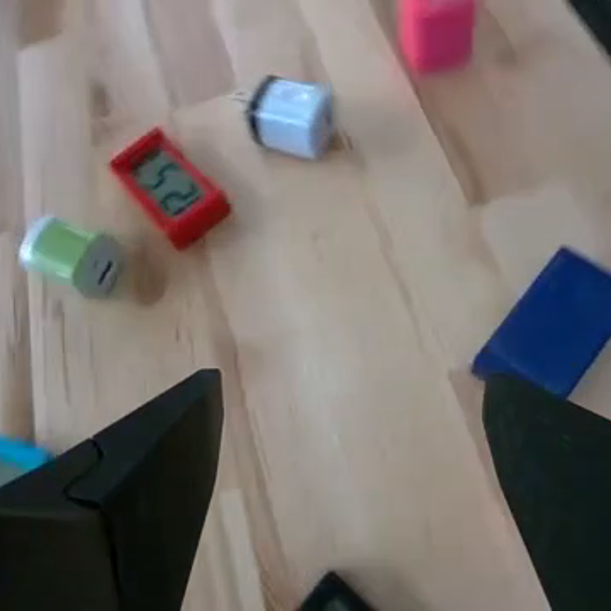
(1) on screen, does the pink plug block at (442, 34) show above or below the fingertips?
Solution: above
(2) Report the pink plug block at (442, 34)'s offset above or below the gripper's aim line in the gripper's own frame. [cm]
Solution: 9.2 centimeters up
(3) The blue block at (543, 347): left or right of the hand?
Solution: right
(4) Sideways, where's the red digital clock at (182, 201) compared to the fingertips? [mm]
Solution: 72 millimeters left
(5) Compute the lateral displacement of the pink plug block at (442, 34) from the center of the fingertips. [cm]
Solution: 5.8 centimeters right
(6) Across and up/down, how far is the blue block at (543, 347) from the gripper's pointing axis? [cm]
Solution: 8.4 centimeters right, then 3.1 centimeters down
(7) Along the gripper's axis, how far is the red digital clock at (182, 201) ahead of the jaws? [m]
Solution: around 0.182 meters
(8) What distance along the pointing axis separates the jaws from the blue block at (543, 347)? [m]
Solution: around 0.101 meters
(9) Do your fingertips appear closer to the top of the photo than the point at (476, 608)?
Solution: yes
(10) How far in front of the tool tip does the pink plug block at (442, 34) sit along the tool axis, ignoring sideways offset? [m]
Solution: around 0.207 meters
